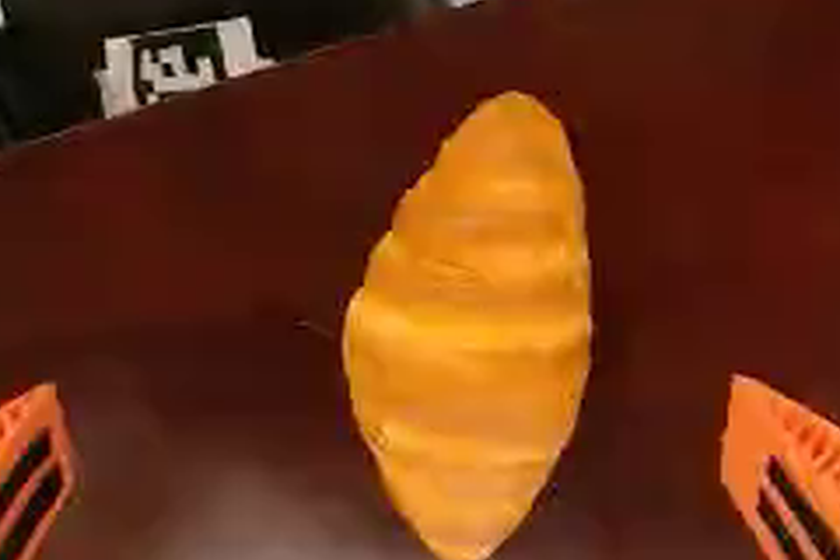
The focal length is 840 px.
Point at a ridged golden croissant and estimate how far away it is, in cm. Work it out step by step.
Location: (470, 309)
Edges: (344, 330), (589, 330)
Size in pixels = 589 - 344 = 245 px
Physical size ~ 6.4 cm
Depth = focal length * physical size / size in pixels = 840 * 6.4 / 245 = 21.9 cm
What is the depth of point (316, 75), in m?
0.247
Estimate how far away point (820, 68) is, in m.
0.191
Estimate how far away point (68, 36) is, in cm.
67.3
